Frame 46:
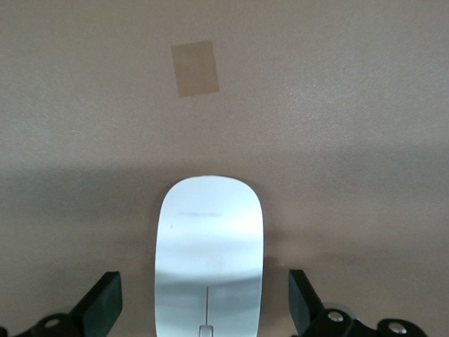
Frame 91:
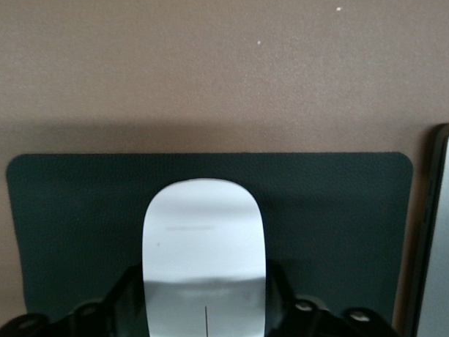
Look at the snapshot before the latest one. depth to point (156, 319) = 154 mm
